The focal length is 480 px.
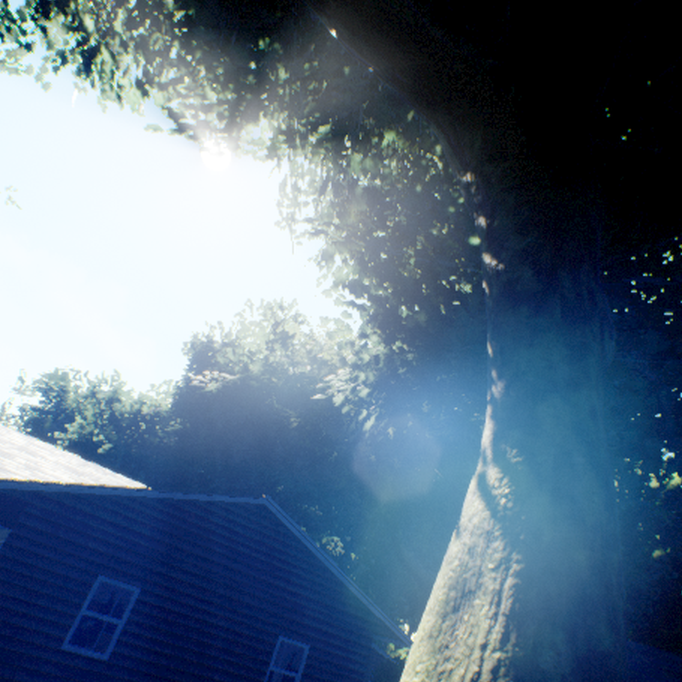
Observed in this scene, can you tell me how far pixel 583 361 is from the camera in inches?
293

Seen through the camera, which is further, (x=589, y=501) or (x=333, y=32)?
(x=333, y=32)

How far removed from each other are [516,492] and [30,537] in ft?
34.6

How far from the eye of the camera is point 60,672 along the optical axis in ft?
32.5

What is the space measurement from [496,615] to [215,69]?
20.0 m

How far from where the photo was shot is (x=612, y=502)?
6.23 m

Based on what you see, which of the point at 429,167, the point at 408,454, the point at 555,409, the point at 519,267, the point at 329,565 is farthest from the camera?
the point at 408,454

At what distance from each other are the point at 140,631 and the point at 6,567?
326cm

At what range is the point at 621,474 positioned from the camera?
15.2 meters

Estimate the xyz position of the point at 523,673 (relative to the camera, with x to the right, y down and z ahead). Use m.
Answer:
(1.94, 3.52, 4.65)

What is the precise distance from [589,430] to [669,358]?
34.1ft

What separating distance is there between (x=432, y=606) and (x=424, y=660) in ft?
2.35

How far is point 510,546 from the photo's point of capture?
227 inches

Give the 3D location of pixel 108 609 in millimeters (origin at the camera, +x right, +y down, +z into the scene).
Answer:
(-9452, 10989, 18812)

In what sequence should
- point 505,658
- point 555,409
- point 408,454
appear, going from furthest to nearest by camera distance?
point 408,454 > point 555,409 > point 505,658

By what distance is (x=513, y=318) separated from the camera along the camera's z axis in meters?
8.16

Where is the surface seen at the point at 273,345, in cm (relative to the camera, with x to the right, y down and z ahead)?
(-415, 42, 3032)

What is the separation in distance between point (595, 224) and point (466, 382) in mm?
9887

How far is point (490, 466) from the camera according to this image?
22.7 feet

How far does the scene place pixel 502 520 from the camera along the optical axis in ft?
19.9

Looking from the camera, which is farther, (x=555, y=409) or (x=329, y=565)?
(x=329, y=565)

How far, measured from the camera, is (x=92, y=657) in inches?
404

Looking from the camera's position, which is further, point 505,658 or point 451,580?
point 451,580
